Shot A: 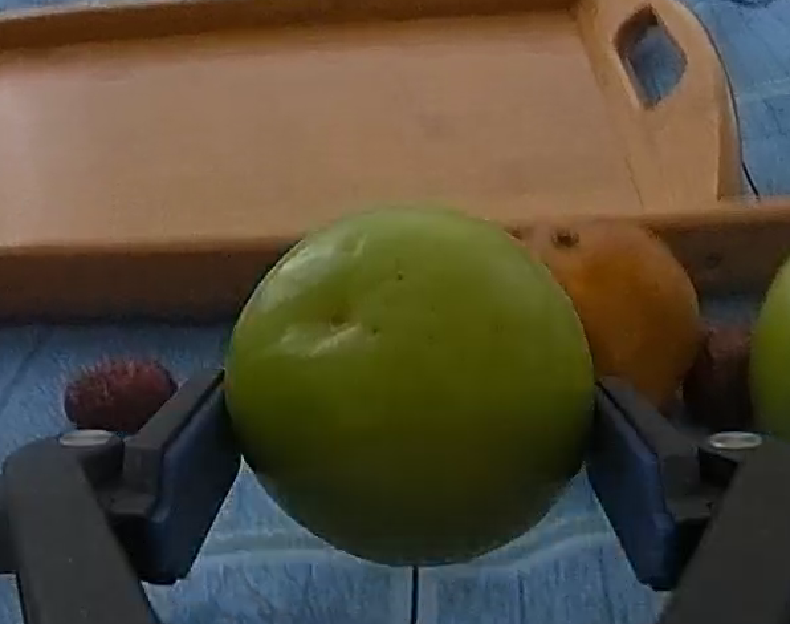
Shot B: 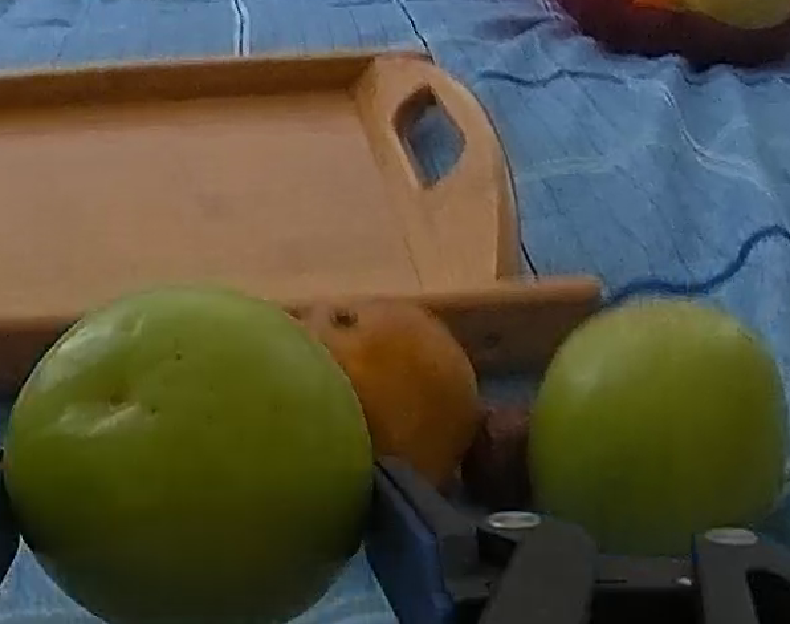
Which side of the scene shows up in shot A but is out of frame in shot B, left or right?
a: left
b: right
a
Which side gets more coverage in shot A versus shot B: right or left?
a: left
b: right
a
